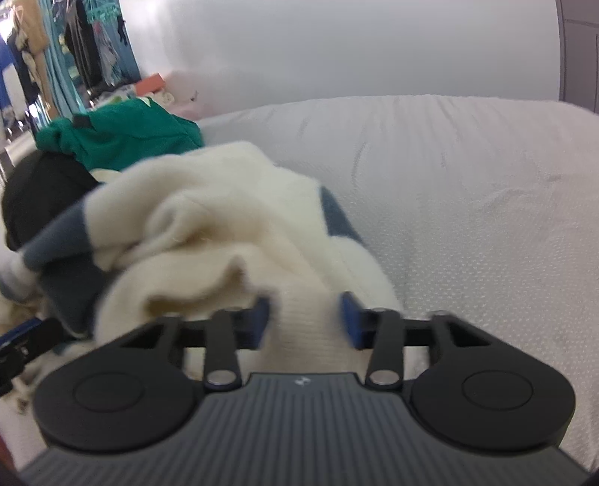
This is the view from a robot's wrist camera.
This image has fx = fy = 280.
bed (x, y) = (487,187)
